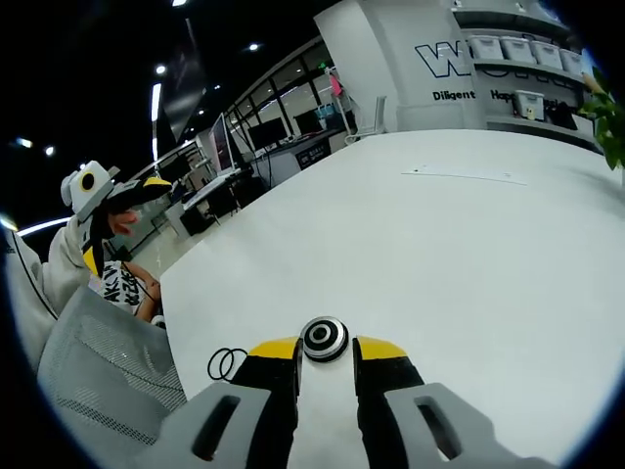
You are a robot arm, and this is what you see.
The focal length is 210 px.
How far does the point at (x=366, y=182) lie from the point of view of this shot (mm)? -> 469 millimetres.
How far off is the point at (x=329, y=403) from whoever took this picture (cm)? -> 12.3 centimetres.
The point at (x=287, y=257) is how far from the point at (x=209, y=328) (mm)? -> 163 millimetres.
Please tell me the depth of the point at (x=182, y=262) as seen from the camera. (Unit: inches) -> 19.6 inches.
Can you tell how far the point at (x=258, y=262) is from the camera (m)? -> 0.343 metres.
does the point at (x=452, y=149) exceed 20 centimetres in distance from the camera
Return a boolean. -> True
